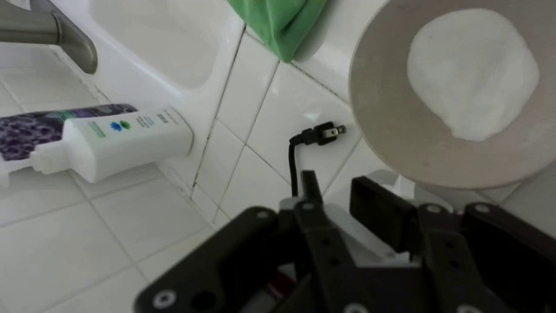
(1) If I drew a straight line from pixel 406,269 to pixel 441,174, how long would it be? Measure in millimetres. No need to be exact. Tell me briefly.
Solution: As the crow flies, pixel 406,269 to pixel 441,174 is 127 mm.
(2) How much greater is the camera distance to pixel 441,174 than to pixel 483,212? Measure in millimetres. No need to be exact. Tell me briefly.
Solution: From the viewpoint, pixel 441,174 is farther than pixel 483,212 by approximately 84 mm.
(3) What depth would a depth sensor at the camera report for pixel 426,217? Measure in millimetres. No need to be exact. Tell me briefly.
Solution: Seen from the camera, pixel 426,217 lies at a depth of 118 mm.
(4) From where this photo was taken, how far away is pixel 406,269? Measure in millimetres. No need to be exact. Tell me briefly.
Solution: Relative to the camera, pixel 406,269 sits at a depth of 94 mm.
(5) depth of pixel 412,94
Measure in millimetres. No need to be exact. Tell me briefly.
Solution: The depth of pixel 412,94 is 233 mm.
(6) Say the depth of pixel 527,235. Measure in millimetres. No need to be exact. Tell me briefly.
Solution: Looking through the camera, pixel 527,235 is about 107 mm away.
